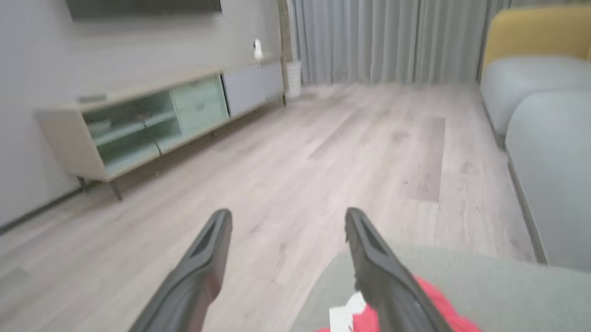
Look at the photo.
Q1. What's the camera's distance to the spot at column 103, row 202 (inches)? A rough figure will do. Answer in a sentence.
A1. The z-distance from the camera to the spot at column 103, row 202 is 59 in.

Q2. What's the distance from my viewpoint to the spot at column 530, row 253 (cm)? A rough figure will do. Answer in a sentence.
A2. The depth of the spot at column 530, row 253 is 90 cm.

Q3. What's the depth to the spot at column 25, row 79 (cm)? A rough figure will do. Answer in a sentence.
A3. The z-distance from the camera to the spot at column 25, row 79 is 137 cm.

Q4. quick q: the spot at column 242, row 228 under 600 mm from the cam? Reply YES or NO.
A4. NO

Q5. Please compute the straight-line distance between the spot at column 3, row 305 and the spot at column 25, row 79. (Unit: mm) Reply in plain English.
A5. Straight-line distance, the spot at column 3, row 305 to the spot at column 25, row 79: 1079 mm.

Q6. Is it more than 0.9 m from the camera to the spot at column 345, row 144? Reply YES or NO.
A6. YES

